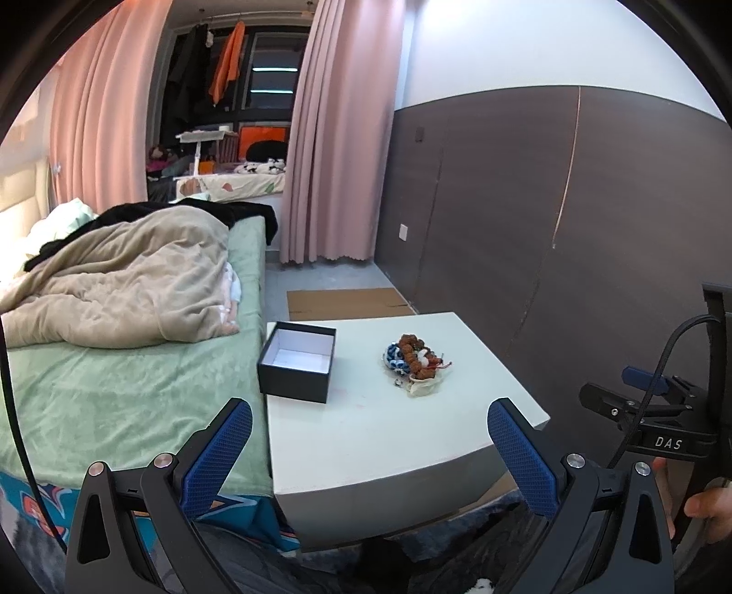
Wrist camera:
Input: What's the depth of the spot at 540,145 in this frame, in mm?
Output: 655
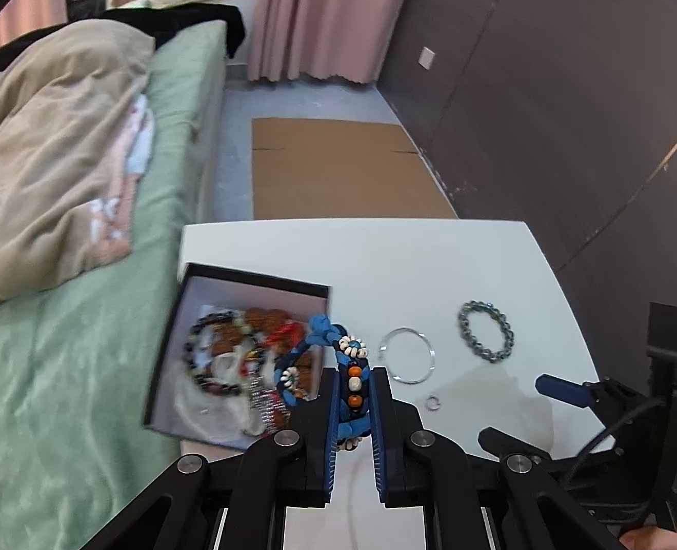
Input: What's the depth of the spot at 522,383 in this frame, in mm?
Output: 260
